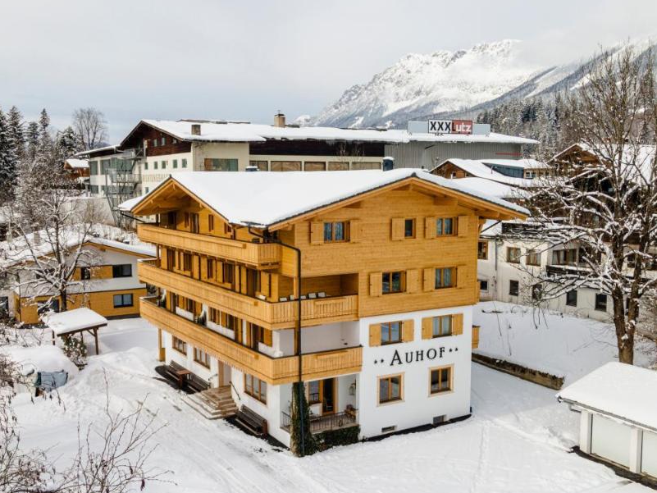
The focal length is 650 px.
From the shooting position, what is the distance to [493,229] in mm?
46979

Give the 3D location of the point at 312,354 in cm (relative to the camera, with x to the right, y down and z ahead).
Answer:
(-61, 399, 2362)

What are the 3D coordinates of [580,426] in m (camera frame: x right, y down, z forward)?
(9.53, 6.82, 24.55)

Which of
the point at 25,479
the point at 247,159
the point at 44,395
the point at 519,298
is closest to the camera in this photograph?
the point at 25,479

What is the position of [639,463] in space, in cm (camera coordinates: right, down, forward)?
(1051, 737, 2195)

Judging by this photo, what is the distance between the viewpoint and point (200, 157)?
55.3m

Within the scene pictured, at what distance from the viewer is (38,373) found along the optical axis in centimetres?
3061

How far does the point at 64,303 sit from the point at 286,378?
2370 centimetres

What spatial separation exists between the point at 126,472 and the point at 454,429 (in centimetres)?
1299

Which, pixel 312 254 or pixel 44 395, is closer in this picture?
pixel 312 254

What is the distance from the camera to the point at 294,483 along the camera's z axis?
69.9ft

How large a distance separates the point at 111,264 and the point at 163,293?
10.8 metres

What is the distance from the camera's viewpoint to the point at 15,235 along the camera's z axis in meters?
50.5

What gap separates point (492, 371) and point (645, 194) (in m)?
11.8

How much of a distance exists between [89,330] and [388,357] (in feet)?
64.8

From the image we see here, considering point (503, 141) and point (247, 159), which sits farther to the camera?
point (503, 141)

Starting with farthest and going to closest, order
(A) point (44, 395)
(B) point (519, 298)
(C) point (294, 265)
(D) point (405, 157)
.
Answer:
(D) point (405, 157) > (B) point (519, 298) > (A) point (44, 395) > (C) point (294, 265)

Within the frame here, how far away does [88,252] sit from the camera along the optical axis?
43856mm

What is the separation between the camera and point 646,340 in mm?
32386

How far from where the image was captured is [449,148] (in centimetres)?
7157

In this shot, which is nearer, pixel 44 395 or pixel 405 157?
pixel 44 395

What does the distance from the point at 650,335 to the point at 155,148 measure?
4613 cm

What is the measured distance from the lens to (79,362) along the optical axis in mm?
34008
